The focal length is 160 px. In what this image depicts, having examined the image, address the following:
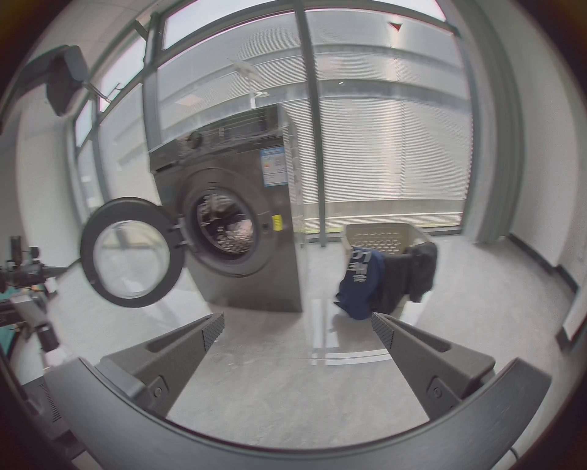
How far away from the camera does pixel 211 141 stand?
42.0 centimetres

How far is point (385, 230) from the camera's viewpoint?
740 mm

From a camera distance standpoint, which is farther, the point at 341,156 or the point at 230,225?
the point at 341,156

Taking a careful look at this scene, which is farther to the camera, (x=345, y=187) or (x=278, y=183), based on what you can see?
(x=345, y=187)

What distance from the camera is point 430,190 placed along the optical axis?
3.623ft

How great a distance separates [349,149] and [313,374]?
1347 mm

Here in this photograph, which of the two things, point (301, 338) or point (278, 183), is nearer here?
point (278, 183)

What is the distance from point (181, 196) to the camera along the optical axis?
535 mm

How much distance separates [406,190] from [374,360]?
126.3cm

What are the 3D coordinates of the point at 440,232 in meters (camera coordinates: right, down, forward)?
(1.386, -0.028, 1.178)

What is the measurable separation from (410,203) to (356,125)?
0.791 meters

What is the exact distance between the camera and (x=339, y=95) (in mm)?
892

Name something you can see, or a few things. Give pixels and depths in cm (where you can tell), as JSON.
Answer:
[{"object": "navy garment", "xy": [359, 284], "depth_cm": 55.1}, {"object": "washing machine", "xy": [244, 232]}, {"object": "black garment", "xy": [405, 275], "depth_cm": 51.9}, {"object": "laundry basket", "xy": [382, 236], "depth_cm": 75.6}]

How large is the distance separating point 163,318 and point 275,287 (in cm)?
76.0

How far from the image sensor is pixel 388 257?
52.7 centimetres

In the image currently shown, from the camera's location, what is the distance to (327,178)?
1194 mm

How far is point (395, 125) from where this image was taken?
0.930 m

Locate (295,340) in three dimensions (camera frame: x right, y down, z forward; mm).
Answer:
(7, 452, 606)
